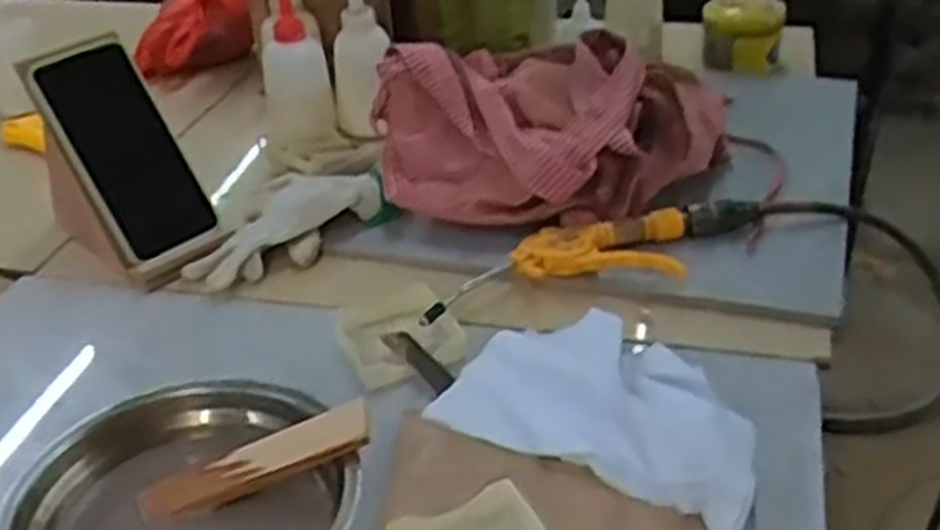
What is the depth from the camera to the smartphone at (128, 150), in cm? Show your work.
Edge pixels: (63, 49), (176, 250)
Actual size across the line of sight ≈ 17.6 cm
Size in pixels = √((176 - 63)² + (250 - 49)²) = 231 px
Focal length ≈ 1000 px
Distance from the camera = focal length × actual size / size in pixels = 1000 × 17.6 / 231 = 76.2 cm
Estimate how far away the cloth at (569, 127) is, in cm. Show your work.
Edge pixels: (385, 141), (726, 118)
Actual size across the line of sight ≈ 27.6 cm
Size in pixels = √((726 - 385)² + (141 - 118)²) = 342 px
Distance from the camera = focal length × actual size / size in pixels = 1000 × 27.6 / 342 = 80.7 cm
